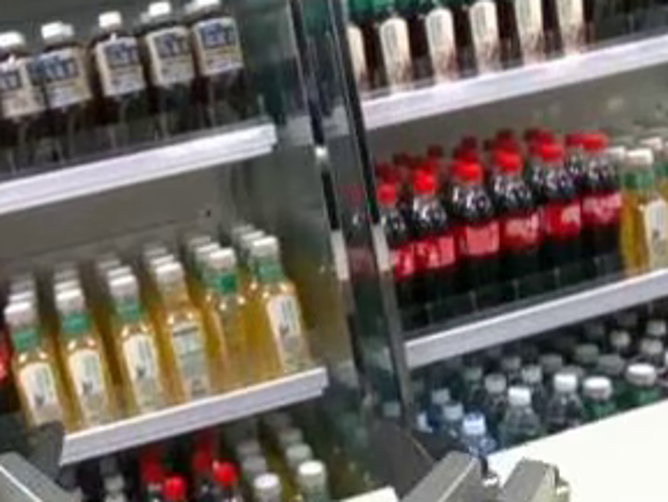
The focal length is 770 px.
Q1. How far does the camera sit from point (248,144)? Use m. Tell me briefly.
A1. I'd estimate 1.077 m.

Q2. what depth is point (428,306) at
Use m. Tell me briefly.
A2. It's 1.211 m away.

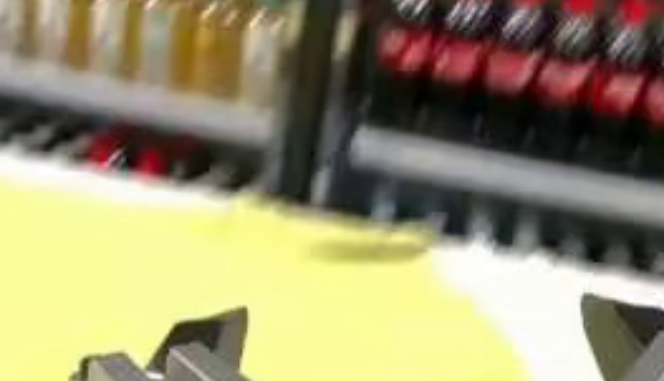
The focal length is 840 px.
Q3. How far does the camera sit from point (574,369)? Use m. Tell me briefly.
A3. I'd estimate 0.361 m.

Q4. what depth is point (533,339) at
Use m. Tell me briefly.
A4. It's 0.379 m away.

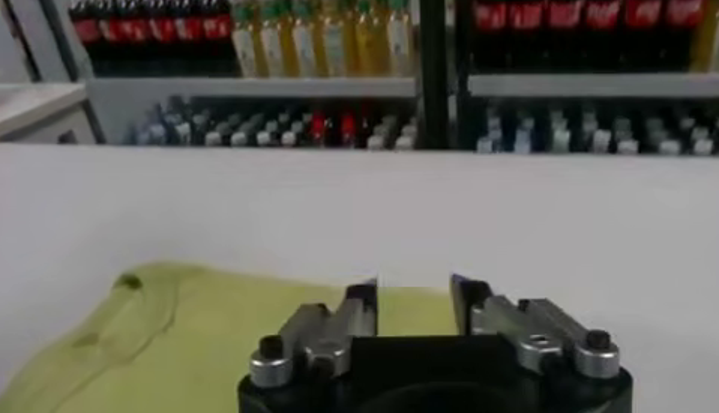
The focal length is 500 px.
Q5. How far does the camera sit from point (200,123)? Use m. Tell me briefly.
A5. I'd estimate 1.341 m.

Q6. what depth is point (587,239) at
Use m. Tell me briefly.
A6. It's 0.409 m away.

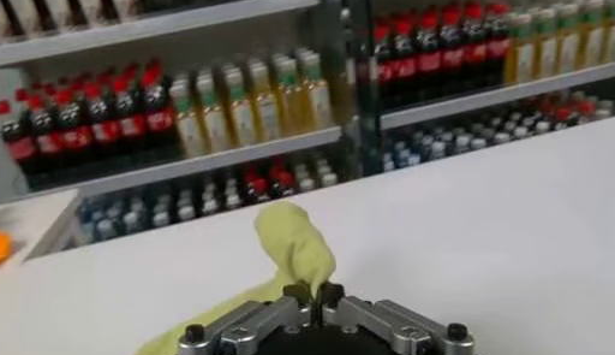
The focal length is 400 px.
Q7. How far does the camera sit from point (257,200)? Use m. Tell me briefly.
A7. I'd estimate 1.149 m.

Q8. what depth is point (433,241) at
Use m. Tell me briefly.
A8. It's 0.461 m away.

